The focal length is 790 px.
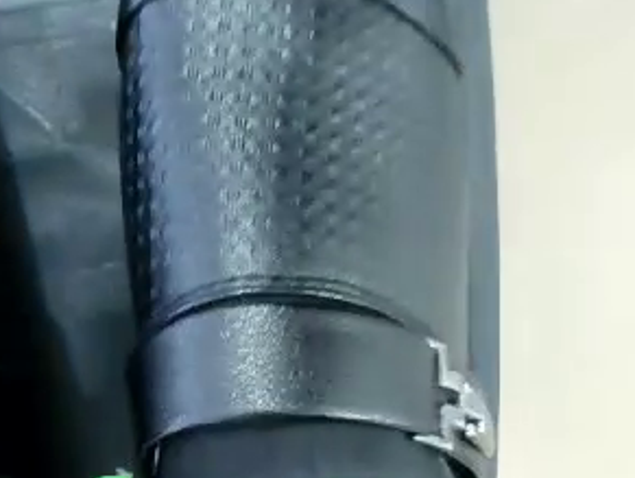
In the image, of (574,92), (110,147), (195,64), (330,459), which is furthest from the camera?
(574,92)

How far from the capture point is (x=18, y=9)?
200 millimetres

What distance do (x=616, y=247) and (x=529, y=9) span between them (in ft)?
0.369

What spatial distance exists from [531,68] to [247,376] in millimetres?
259

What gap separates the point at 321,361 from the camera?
126 millimetres

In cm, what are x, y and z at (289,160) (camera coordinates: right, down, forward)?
(-0.5, -1.4, 13.6)

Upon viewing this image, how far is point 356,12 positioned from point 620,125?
9.36 inches

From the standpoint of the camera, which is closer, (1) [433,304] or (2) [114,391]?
(1) [433,304]

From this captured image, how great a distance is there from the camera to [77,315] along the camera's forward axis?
0.728 ft

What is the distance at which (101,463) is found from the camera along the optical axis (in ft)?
0.756

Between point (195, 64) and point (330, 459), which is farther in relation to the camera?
point (195, 64)

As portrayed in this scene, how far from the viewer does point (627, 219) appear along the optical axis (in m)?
0.344

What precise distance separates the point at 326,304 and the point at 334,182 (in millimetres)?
22

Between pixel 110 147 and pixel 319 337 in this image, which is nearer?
pixel 319 337

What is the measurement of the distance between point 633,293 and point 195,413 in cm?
27.5

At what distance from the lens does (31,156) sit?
8.27 inches

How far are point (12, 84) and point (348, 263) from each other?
12.3 centimetres

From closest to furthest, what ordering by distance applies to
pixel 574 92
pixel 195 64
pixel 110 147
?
pixel 195 64, pixel 110 147, pixel 574 92

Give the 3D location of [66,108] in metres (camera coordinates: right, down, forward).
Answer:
(-0.068, -0.037, 0.209)

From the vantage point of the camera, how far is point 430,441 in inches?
5.06

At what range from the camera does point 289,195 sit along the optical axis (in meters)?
0.135

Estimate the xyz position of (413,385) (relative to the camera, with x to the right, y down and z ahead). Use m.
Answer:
(0.016, 0.024, 0.131)

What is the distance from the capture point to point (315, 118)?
0.139 metres
